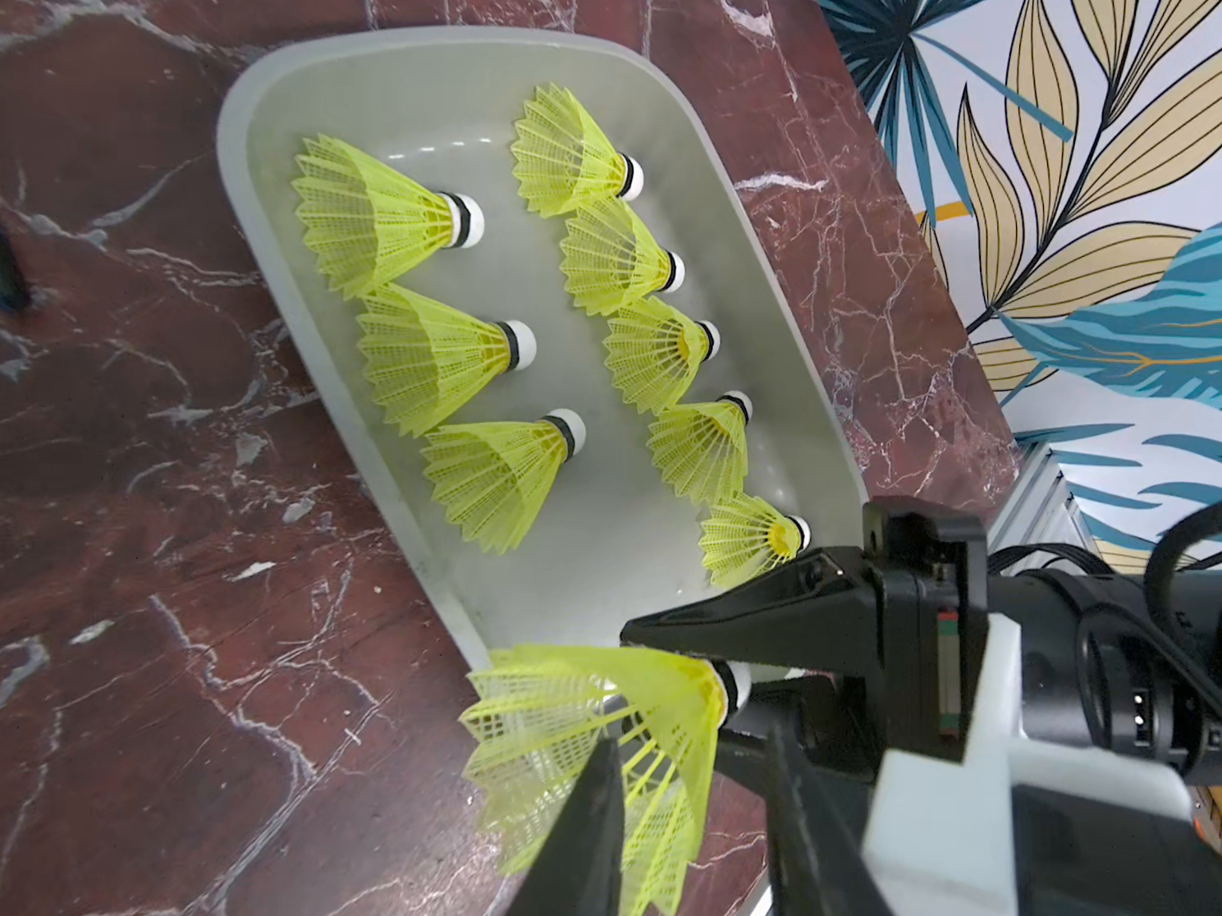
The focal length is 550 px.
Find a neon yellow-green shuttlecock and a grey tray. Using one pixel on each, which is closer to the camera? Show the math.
Neon yellow-green shuttlecock: at (572, 168), depth ≈ 32.4 cm
Grey tray: at (424, 93), depth ≈ 27.8 cm
Comparison: 27.8 < 32.4
Answer: grey tray
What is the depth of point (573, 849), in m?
0.069
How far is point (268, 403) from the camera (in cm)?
24.8
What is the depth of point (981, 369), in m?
0.622
